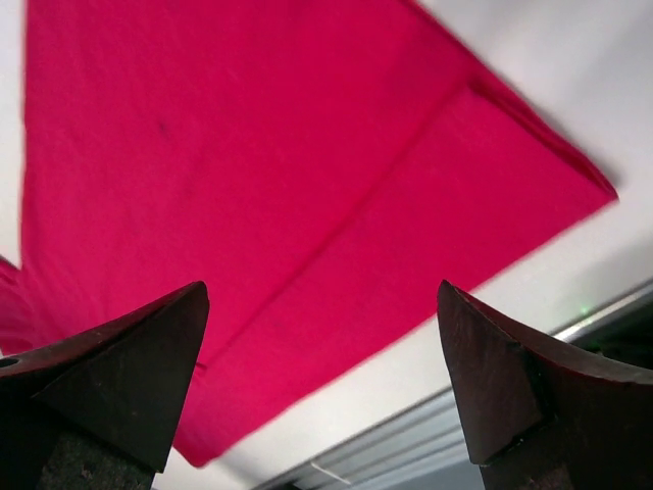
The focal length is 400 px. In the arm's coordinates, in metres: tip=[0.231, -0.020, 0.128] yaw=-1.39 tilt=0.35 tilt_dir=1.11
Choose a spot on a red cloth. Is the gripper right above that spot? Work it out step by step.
Red cloth: at (318, 158)
Spot straight below the gripper: (382, 156)
Gap right in the picture ≈ -0.040 m
Gap up in the picture ≈ -0.007 m
Picture right, in the arm's axes = (cos(yaw), sin(yaw)) = (cos(-1.39), sin(-1.39)) = (0.180, -0.984)
Picture up, in the arm's axes = (-sin(yaw), cos(yaw)) = (0.984, 0.180)
Move = gap right × picture right + gap up × picture up = -0.040 × (0.180, -0.984) + (-0.007) × (0.984, 0.180) = (-0.014, 0.038) m
Goal = tip + move = (0.231, -0.020) + (-0.014, 0.038) = (0.217, 0.018) m
Distance to move = √((-0.014)² + 0.038²) = 0.040 m
Lined up (within 0.02 m)? 0.040 ≥ 0.02, so no
